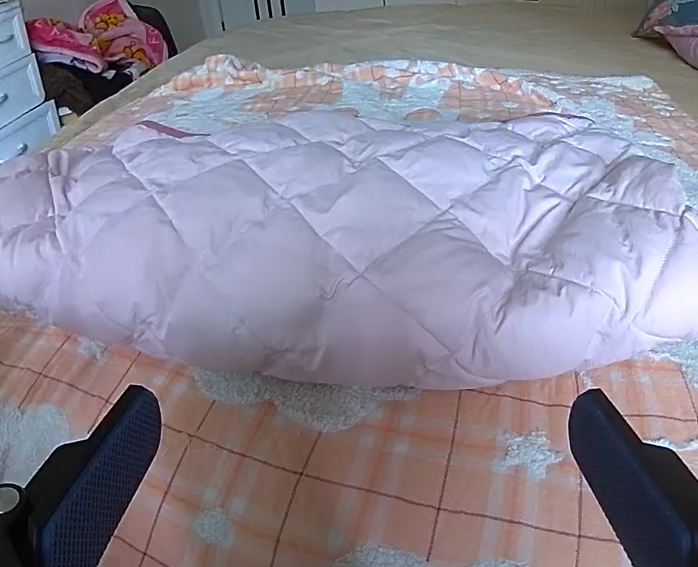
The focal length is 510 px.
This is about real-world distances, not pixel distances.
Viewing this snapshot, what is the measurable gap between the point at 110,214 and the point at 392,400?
21.9cm

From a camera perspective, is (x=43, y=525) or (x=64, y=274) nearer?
(x=43, y=525)

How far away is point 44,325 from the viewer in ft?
1.26

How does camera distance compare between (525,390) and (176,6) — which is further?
(176,6)

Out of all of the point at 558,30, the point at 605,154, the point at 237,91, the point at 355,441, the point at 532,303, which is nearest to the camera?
the point at 532,303

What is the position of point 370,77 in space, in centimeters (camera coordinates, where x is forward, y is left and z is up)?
(84.6, -3.6, 36.4)

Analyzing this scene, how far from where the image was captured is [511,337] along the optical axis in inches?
9.75

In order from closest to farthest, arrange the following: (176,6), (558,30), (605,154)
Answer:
(605,154)
(558,30)
(176,6)

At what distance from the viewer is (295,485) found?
0.26 metres

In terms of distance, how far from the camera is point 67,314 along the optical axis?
0.30 m

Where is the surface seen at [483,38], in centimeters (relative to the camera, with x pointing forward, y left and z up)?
(113.9, -33.7, 61.6)

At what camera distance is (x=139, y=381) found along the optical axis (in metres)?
0.33

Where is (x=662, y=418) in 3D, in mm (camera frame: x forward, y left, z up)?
(251, -183, -83)

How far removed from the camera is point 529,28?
1.25m

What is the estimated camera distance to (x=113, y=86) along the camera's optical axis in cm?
173.6

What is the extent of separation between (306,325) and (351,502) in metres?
0.10

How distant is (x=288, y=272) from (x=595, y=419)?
0.20m

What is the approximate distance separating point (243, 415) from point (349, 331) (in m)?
0.10

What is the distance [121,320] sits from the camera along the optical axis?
0.30 metres

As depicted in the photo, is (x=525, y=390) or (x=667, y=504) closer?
(x=667, y=504)

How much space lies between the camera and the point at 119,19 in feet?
6.76

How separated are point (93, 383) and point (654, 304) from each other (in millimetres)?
364

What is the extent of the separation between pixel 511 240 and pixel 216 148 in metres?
0.23
